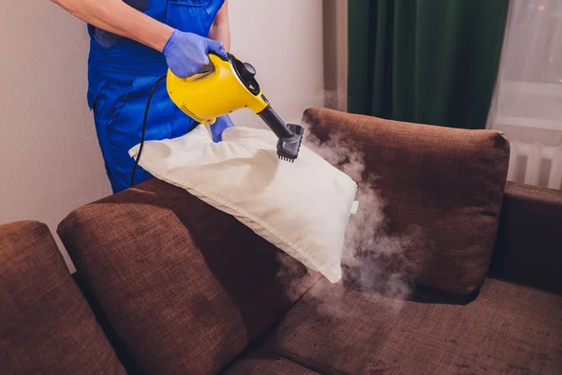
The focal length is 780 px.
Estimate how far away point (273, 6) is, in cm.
303.6
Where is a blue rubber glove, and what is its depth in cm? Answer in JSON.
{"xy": [189, 52], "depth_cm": 198.4}
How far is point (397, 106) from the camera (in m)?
3.142
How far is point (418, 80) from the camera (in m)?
3.027
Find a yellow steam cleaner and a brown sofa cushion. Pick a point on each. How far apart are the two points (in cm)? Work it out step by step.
Yellow steam cleaner: at (225, 99), depth ≈ 198.3 cm
Brown sofa cushion: at (433, 189), depth ≈ 235.8 cm
Offset in the image plane ≈ 64.4 cm
Depth offset = 235.8 - 198.3 = 37.5 cm
Straight-line distance = sqrt(offset in the image plane^2 + depth offset^2) = sqrt(64.4^2 + 37.5^2) = 74.5 cm
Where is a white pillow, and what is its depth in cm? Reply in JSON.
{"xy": [262, 189], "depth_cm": 205.9}
